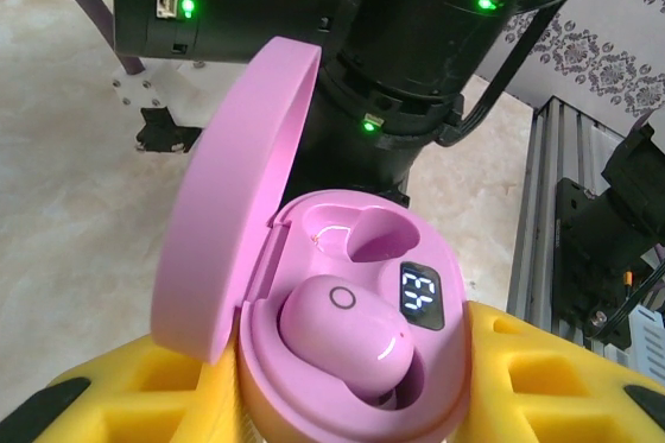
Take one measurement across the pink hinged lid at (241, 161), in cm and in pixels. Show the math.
Physical size ~ 5.1 cm
Edge pixels: (173, 348), (287, 39)
Size in pixels = sqrt((287 - 173)**2 + (348 - 39)**2) = 329 px
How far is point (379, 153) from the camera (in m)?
0.181
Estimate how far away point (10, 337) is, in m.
0.229
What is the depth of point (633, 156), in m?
0.383
